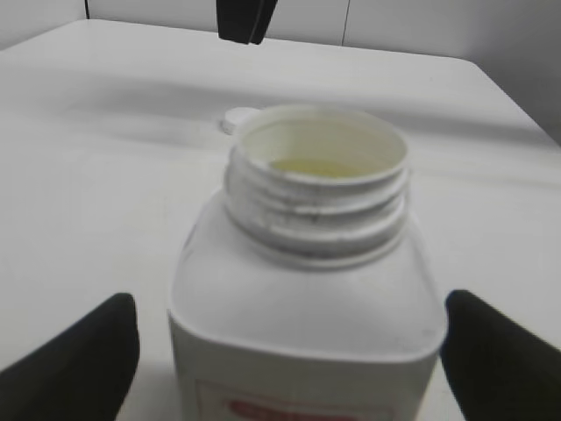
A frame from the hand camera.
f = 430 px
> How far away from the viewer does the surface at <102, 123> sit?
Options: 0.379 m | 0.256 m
0.379 m
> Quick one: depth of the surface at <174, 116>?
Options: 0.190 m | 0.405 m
0.405 m
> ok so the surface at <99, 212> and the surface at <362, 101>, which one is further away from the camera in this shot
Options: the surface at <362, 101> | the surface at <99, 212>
the surface at <362, 101>
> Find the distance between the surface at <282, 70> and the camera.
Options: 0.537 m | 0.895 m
0.537 m
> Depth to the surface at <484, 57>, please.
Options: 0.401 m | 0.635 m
0.635 m
